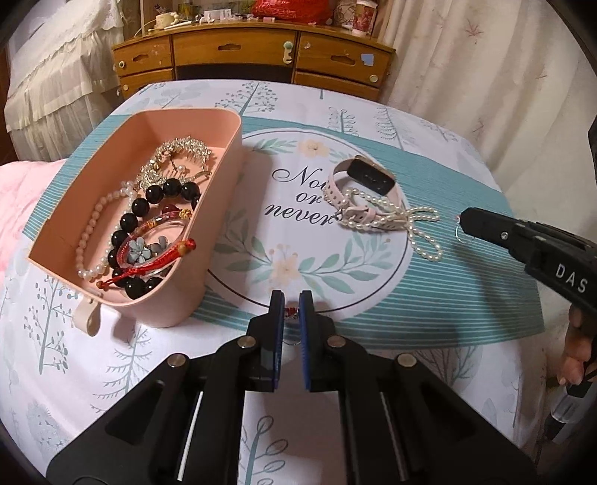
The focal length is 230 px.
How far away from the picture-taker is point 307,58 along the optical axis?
0.654 metres

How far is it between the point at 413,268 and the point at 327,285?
2.98 inches

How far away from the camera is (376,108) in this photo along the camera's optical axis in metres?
0.322

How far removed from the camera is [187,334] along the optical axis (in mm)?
121

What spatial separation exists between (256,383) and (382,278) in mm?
123

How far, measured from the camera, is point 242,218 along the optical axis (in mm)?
172

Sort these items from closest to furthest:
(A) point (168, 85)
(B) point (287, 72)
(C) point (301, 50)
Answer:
(A) point (168, 85), (C) point (301, 50), (B) point (287, 72)

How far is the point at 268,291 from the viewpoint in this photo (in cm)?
14.4

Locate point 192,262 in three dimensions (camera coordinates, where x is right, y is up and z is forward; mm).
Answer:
(-54, -15, 115)

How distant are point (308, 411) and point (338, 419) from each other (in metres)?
0.020

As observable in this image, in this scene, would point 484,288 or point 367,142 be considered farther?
point 367,142

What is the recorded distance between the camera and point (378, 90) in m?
0.721

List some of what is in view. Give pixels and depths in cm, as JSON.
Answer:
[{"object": "cloth-covered bench", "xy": [373, 306], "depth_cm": 14.6}, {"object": "pink plastic jewelry tray", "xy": [209, 239], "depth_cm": 14.1}, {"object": "red stone", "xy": [291, 312], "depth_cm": 13.7}]

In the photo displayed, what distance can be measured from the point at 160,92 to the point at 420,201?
0.428 metres

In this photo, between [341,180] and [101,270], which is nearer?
[101,270]

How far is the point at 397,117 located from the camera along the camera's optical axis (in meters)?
0.317

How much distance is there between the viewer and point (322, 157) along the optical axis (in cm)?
22.2

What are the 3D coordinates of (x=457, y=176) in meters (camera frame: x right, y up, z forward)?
(0.230, 0.081, 0.252)
